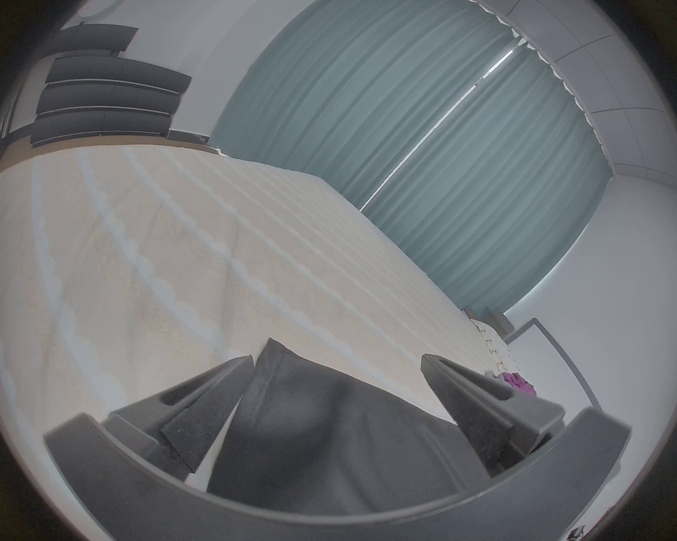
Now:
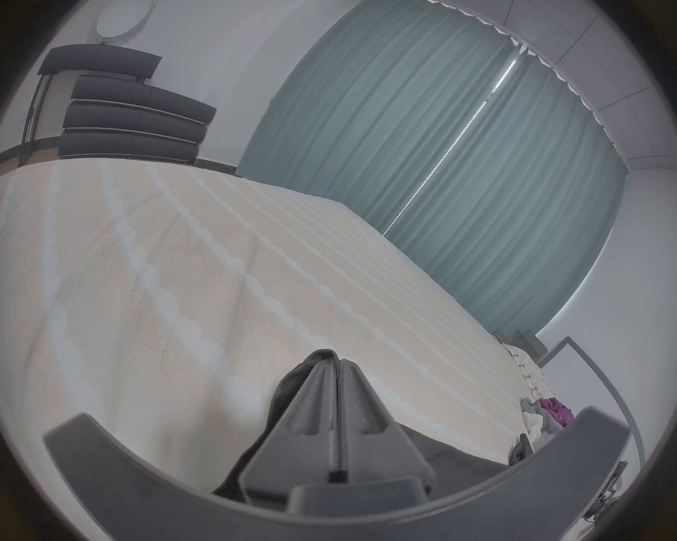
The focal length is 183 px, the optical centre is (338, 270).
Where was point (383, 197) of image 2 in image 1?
[363, 172]
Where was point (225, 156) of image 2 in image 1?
[198, 127]
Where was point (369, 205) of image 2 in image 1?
[349, 178]
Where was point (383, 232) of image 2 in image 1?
[361, 208]
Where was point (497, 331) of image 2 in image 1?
[467, 307]
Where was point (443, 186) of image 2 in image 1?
[424, 165]
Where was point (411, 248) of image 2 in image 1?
[388, 223]
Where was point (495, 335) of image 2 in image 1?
[464, 311]
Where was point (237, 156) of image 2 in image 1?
[211, 126]
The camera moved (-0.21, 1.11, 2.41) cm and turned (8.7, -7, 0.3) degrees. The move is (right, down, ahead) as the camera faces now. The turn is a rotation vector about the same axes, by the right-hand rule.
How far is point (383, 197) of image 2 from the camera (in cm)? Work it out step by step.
In image 1: (363, 172)
Lens distortion: too large to triangulate
Estimated depth ≈ 129.1 cm
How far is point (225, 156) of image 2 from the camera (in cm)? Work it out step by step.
In image 1: (198, 127)
Lens distortion: too large to triangulate
Estimated depth ≈ 158.7 cm
